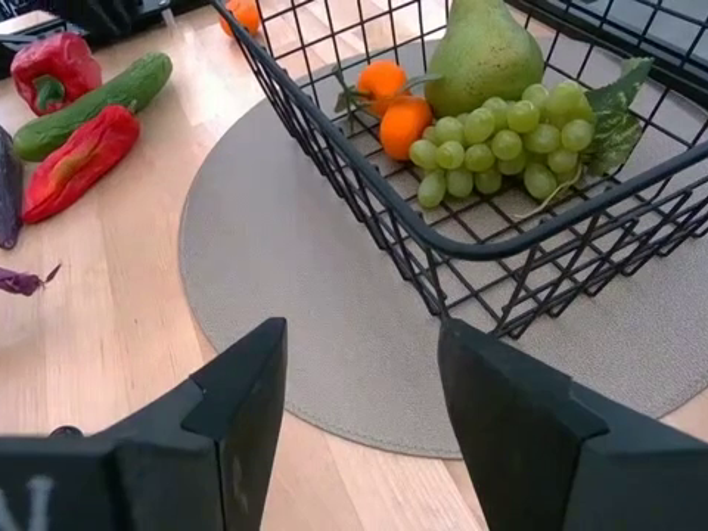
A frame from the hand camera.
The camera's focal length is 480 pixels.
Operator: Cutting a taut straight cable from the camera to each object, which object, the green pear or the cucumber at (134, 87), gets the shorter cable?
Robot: the green pear
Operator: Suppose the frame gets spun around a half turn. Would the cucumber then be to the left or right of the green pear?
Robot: right
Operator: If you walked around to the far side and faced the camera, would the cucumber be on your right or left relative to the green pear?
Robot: right
